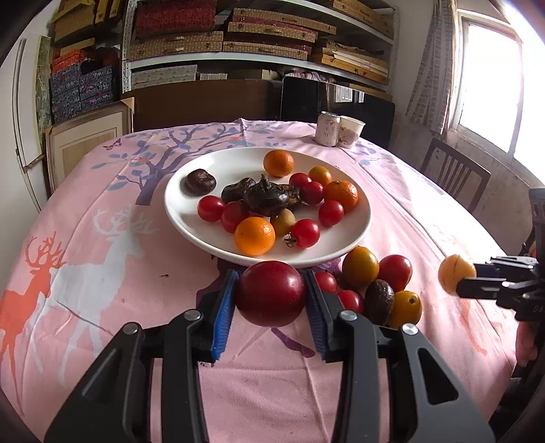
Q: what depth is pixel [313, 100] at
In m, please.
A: 1.104 meters.
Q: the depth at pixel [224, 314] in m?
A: 0.086 meters.
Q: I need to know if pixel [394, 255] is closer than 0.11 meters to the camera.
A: Nope.
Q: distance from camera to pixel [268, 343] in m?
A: 0.141 meters.
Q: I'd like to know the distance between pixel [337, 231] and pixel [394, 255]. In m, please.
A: 0.075 meters.
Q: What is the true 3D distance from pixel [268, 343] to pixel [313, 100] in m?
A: 1.312 meters.
